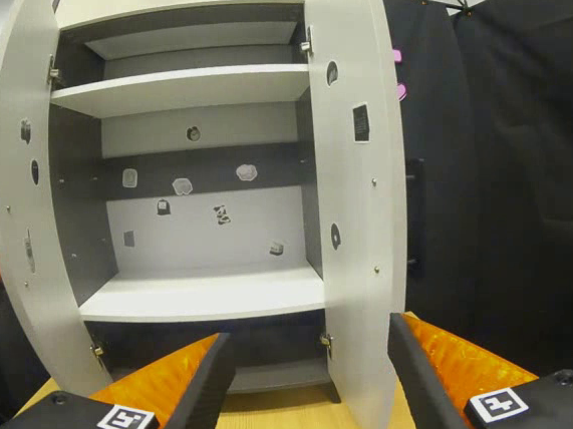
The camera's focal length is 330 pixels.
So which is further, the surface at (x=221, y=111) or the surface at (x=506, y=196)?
The surface at (x=506, y=196).
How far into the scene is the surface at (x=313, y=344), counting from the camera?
About 30 inches.
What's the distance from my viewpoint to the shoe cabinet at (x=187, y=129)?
About 31 inches.
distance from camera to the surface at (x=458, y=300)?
About 46 inches.
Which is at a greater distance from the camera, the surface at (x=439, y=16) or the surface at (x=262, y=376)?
The surface at (x=439, y=16).
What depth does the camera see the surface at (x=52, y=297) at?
About 17 inches.
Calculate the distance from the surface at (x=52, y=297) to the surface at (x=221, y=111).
About 25 inches.
